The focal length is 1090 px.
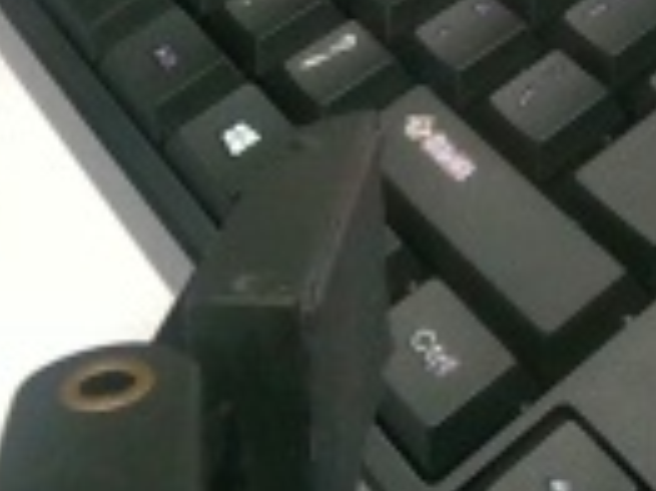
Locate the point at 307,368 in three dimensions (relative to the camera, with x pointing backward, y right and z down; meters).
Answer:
(-0.075, -0.001, 0.008)

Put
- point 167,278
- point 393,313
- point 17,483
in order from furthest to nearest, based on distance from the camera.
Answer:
point 167,278
point 393,313
point 17,483

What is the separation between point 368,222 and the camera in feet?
0.301

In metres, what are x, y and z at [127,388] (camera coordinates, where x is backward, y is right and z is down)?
(-0.073, -0.012, 0.009)

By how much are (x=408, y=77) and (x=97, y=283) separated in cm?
5.9

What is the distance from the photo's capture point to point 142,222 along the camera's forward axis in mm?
186

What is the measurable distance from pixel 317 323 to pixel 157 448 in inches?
0.57

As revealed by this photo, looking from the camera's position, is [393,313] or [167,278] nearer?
[393,313]

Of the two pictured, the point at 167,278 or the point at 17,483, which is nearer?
the point at 17,483

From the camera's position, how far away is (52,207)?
193mm

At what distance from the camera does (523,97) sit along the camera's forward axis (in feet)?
0.514

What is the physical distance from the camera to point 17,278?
18.6cm

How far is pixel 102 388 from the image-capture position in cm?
7.4

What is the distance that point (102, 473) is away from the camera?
65mm

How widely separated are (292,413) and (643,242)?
79 millimetres

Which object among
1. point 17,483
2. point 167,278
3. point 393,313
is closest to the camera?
point 17,483

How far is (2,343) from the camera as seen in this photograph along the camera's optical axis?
7.06 inches

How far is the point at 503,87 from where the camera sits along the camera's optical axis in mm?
159

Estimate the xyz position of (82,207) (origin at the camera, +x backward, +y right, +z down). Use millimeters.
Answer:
(-192, -40, -7)

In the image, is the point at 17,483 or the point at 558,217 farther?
the point at 558,217

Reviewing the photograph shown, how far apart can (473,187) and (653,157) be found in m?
0.025
